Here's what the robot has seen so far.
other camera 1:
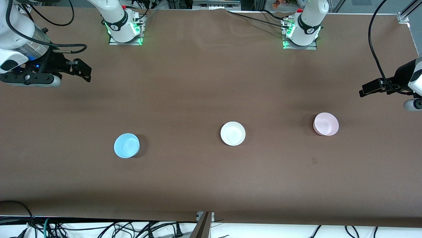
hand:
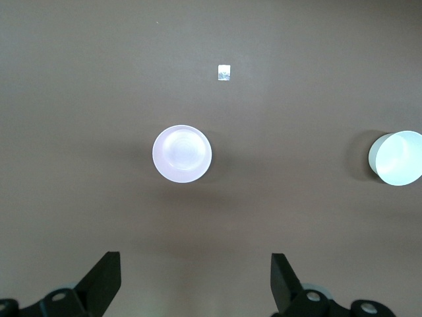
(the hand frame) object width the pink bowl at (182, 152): 12.5 cm
